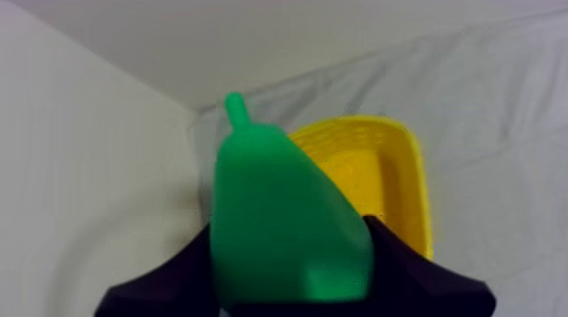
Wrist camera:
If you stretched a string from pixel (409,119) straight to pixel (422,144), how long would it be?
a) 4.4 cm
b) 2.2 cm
a) 4.4 cm
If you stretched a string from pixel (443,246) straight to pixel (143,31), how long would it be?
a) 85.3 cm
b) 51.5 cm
b) 51.5 cm
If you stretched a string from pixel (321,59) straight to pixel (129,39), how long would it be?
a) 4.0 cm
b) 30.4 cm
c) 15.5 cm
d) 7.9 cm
b) 30.4 cm
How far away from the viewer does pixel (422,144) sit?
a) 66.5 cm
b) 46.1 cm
b) 46.1 cm
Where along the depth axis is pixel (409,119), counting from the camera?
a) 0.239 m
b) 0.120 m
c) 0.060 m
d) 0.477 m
d) 0.477 m
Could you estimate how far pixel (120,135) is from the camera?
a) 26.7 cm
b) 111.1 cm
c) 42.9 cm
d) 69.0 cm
c) 42.9 cm
